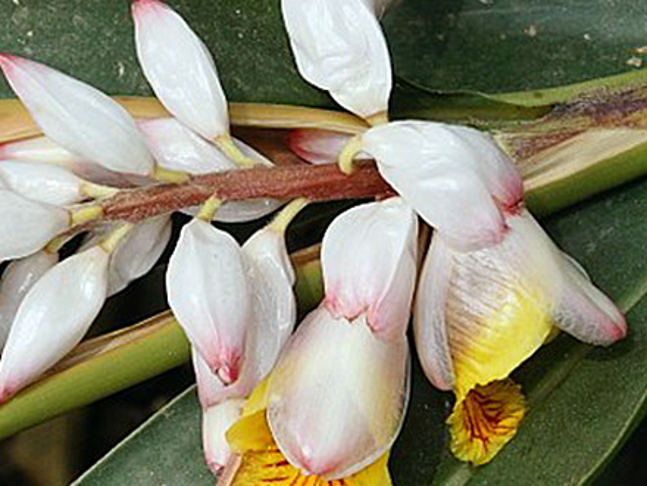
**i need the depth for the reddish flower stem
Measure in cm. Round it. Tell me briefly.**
The z-distance from the camera to the reddish flower stem is 42 centimeters.

